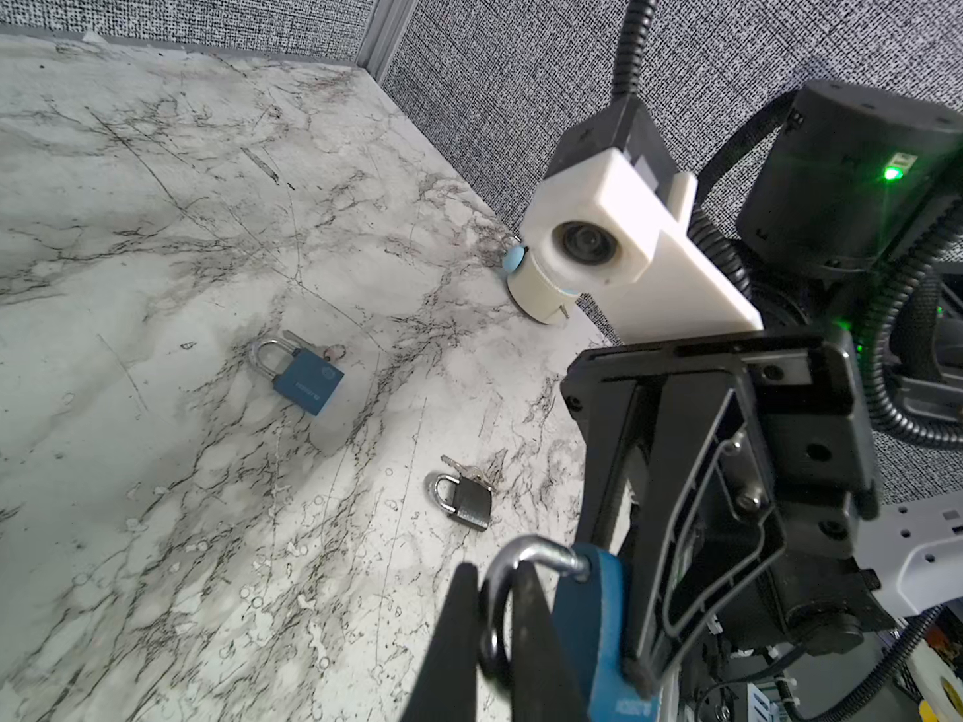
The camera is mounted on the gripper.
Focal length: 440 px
For a narrow frame that holds only half the photo, left or right, which half should go in so the blue lock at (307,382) is excluded? Answer in JSON. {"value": "right"}
To move the blue lock toward the middle of the image, do I slide it left or right? Answer in JSON. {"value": "right"}
If someone viewed this photo upside down, would the blue lock look higher than the black padlock to them? Answer in JSON. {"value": "no"}
